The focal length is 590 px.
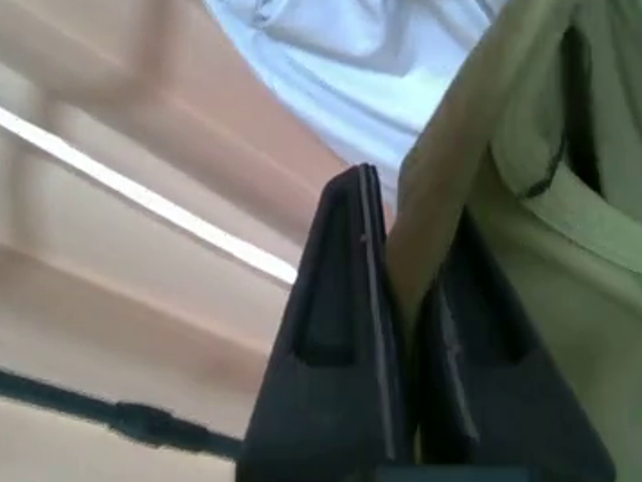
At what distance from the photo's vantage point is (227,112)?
0.707 metres

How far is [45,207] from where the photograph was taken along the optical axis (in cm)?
65.2

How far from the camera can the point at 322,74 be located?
70.3cm

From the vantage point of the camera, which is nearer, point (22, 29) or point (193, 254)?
point (22, 29)

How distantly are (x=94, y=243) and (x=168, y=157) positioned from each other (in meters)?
0.132

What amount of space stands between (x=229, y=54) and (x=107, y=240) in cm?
26.3

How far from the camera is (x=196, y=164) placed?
0.706 m

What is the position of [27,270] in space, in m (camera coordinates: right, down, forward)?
(-0.319, 0.032, 0.649)

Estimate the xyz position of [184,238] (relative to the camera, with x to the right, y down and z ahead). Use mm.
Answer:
(-177, -4, 765)

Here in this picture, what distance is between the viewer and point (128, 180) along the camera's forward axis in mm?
690

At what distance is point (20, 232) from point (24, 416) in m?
0.220

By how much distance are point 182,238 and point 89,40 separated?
0.894ft

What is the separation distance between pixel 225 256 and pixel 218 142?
172 mm

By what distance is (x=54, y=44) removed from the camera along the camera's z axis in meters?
0.577

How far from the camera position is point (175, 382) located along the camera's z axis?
806 millimetres

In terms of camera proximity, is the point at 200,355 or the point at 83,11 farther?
the point at 200,355

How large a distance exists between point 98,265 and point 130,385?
172mm

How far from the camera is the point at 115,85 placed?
2.035 ft

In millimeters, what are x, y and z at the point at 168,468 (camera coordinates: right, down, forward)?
(-218, 323, 856)

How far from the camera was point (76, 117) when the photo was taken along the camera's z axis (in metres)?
0.622
